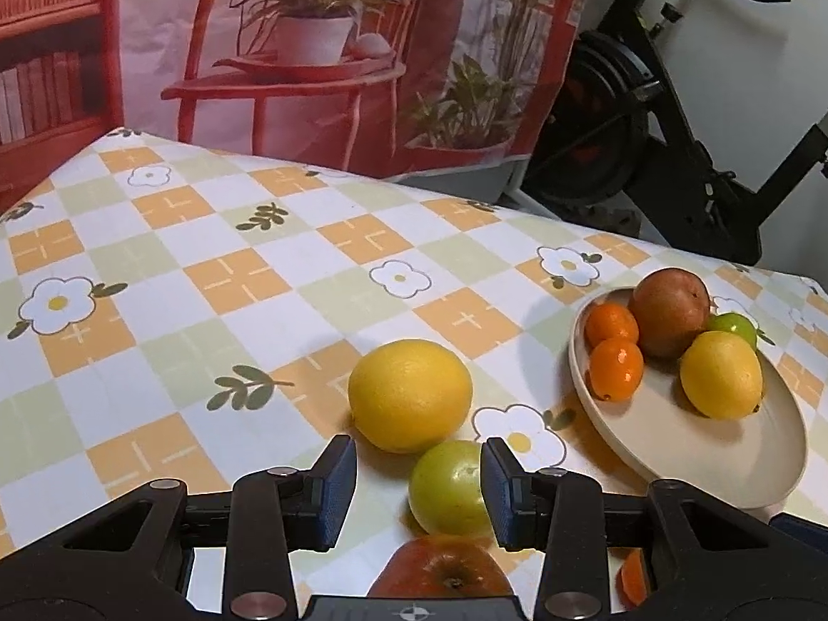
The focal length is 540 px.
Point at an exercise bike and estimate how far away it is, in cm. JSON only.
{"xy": [598, 150], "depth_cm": 129.4}
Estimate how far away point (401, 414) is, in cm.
23.7
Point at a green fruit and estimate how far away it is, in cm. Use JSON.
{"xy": [444, 492], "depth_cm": 21.4}
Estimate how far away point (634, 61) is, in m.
1.127
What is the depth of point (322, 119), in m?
0.868
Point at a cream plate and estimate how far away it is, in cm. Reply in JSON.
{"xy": [753, 460], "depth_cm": 30.3}
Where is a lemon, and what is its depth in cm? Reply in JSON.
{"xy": [408, 392], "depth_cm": 23.8}
